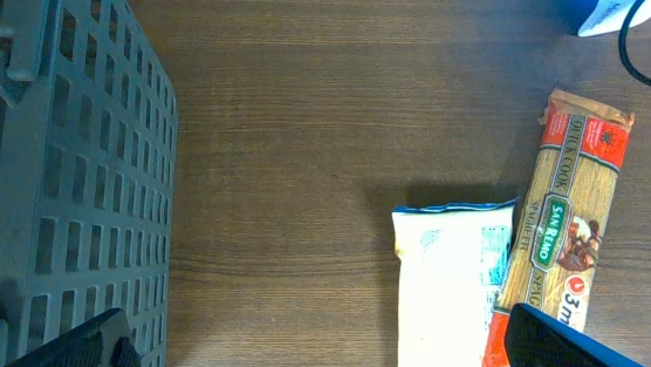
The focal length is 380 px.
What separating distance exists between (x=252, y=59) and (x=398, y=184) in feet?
0.750

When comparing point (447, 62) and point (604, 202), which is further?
point (447, 62)

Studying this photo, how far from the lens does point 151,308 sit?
0.348 m

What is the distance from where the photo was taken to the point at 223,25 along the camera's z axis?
46.7 cm

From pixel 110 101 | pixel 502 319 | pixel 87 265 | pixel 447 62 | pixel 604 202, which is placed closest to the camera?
pixel 87 265

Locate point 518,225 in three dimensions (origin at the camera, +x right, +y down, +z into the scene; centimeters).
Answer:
(20.7, 4.5, 40.7)

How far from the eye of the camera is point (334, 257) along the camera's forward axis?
0.413 meters

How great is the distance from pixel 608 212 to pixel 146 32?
55.8 cm

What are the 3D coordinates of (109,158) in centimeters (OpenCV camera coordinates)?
(-14.5, -1.6, 25.3)

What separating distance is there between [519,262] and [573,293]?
55mm

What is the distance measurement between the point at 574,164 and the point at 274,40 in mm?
361

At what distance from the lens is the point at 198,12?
47.1 centimetres

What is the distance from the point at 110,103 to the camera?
0.255m

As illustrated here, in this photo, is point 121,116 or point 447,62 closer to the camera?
point 121,116

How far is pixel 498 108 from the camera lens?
0.446 meters

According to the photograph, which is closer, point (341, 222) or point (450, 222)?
point (450, 222)

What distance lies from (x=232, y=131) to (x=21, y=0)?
0.884 feet

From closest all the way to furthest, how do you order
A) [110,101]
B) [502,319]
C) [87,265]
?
[87,265] → [110,101] → [502,319]

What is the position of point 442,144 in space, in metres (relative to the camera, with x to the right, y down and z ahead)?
(0.133, -0.044, 0.437)

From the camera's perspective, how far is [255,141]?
0.438 meters

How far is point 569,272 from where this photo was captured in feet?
1.195

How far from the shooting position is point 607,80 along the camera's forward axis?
45.3 centimetres

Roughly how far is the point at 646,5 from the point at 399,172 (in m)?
0.328
